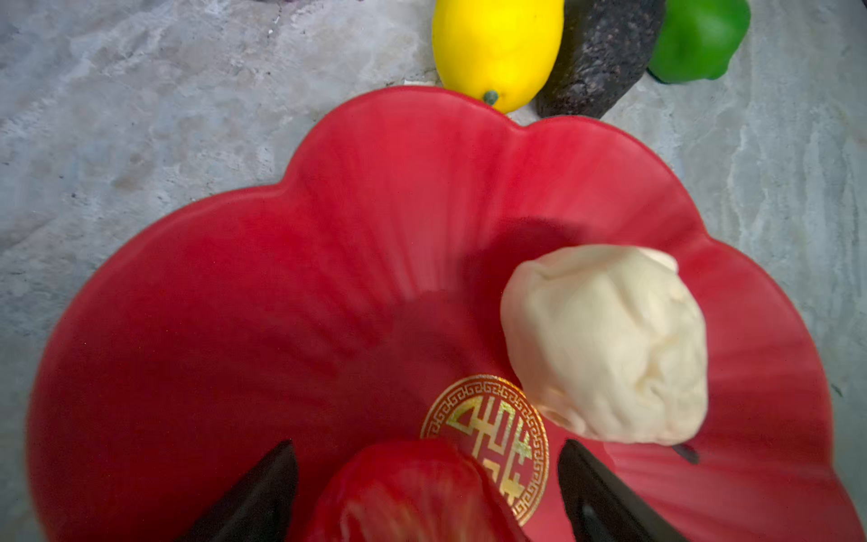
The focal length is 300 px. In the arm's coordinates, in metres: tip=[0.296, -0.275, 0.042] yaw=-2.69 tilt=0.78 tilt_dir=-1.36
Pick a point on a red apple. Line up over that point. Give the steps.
Red apple: pixel (412, 492)
Going straight down, the gripper lands at: (424, 454)
Offset right in the picture ≈ -0.008 m
Offset up in the picture ≈ -0.003 m
Picture right, in the arm's axes = (cos(yaw), sin(yaw)) = (cos(-2.69), sin(-2.69)) = (-0.900, -0.436)
Picture up, in the arm's axes = (-sin(yaw), cos(yaw)) = (0.436, -0.900)
Move = offset right * picture right + offset up * picture up = -0.008 * (-0.900, -0.436) + (-0.003) * (0.436, -0.900) = (0.006, 0.006) m
Target = tip + move = (0.296, -0.275) + (0.006, 0.006) = (0.302, -0.269) m
Length of the move = sqrt(0.006^2 + 0.006^2) = 0.008 m
Already lined up (within 0.02 m)? 0.008 < 0.02, so yes
